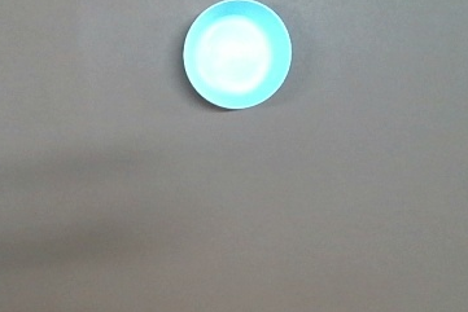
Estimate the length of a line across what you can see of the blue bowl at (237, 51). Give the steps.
True size ≈ 12.7 cm
Edge pixels: (182, 54), (292, 54)
Apparent size = 292 - 182 = 110 px
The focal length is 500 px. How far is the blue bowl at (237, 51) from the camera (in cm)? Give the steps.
Distance from the camera = focal length × true size / apparent size = 500 × 12.7 / 110 = 57.7 cm
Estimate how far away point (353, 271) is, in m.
0.644
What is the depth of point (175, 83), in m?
0.607
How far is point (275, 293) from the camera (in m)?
0.652
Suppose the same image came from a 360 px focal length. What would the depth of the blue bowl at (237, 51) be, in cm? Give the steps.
Distance from the camera = focal length × true size / apparent size = 360 × 12.7 / 110 = 41.6 cm
